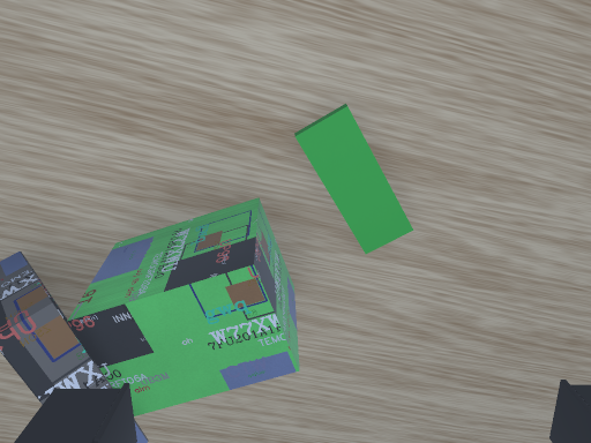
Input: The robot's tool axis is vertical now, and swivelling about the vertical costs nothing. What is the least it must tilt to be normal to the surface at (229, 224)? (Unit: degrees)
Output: 90
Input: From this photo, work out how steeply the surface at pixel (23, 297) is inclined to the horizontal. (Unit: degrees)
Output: 90
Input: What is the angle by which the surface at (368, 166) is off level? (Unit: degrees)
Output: 0
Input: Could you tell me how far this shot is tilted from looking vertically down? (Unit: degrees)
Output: 26
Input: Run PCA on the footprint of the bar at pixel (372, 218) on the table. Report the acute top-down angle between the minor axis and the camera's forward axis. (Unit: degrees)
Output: 60
